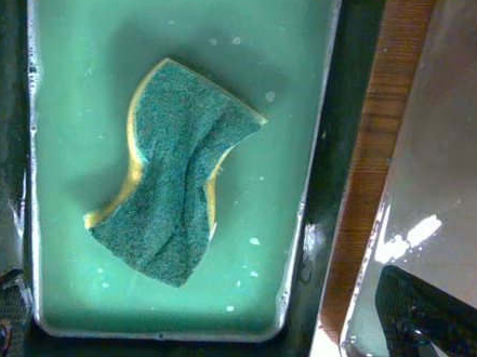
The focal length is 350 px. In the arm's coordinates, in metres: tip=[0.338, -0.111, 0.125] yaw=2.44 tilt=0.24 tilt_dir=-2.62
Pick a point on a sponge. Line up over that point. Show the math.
Sponge: at (168, 173)
Spot straight below the gripper: (190, 177)
Offset right in the picture ≈ -0.013 m
Offset up in the picture ≈ 0.002 m
Picture right, in the arm's axes = (cos(yaw), sin(yaw)) = (cos(2.44), sin(2.44)) = (-0.764, 0.645)
Picture up, in the arm's axes = (-sin(yaw), cos(yaw)) = (-0.645, -0.764)
Move = offset right * picture right + offset up * picture up = -0.013 * (-0.764, 0.645) + 0.002 * (-0.645, -0.764) = (0.009, -0.010) m
Goal = tip + move = (0.338, -0.111) + (0.009, -0.010) = (0.347, -0.121) m
Distance to move = sqrt(0.009^2 + (-0.010)^2) = 0.013 m
Lined up to begin with (within 0.02 m)? 0.013 < 0.02, so yes
